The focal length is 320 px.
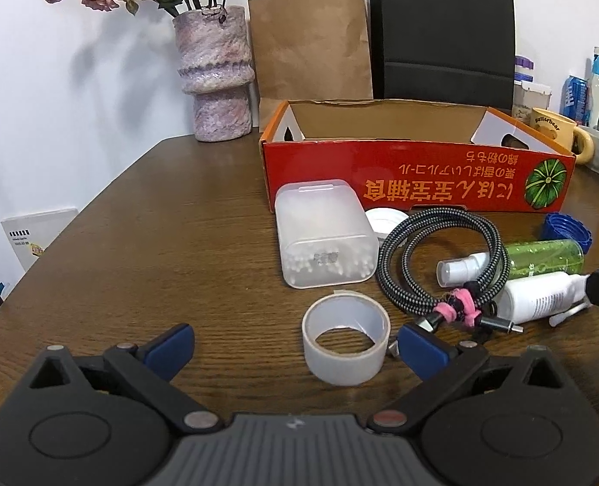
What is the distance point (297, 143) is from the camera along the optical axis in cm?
26.4

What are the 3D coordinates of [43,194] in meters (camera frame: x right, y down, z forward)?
(-0.770, -0.149, 0.736)

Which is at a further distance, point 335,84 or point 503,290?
point 335,84

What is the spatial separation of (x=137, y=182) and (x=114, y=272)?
0.225 meters

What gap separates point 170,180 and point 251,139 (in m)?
0.180

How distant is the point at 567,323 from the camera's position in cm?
16.3

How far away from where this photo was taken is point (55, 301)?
22.1 centimetres

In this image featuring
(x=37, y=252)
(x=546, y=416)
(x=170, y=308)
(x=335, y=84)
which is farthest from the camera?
(x=37, y=252)

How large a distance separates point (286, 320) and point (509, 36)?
1.979ft

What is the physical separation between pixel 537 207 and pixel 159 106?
0.709 m

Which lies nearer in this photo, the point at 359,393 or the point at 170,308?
the point at 359,393

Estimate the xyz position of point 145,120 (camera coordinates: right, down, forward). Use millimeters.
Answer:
(-348, -279, 632)

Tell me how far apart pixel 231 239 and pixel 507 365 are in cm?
24.0

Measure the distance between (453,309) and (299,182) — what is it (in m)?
0.176

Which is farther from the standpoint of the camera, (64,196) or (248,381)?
(64,196)

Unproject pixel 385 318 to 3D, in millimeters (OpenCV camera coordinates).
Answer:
(44, 39, 159)

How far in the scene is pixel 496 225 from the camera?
0.272 meters

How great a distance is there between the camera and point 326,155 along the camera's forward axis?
269 millimetres

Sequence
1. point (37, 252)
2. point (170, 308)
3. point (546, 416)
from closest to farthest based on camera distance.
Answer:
point (546, 416) < point (170, 308) < point (37, 252)

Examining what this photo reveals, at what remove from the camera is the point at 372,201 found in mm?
294

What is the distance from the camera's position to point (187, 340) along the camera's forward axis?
0.425 feet

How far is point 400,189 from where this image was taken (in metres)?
0.284

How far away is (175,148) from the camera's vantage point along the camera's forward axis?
0.547 meters
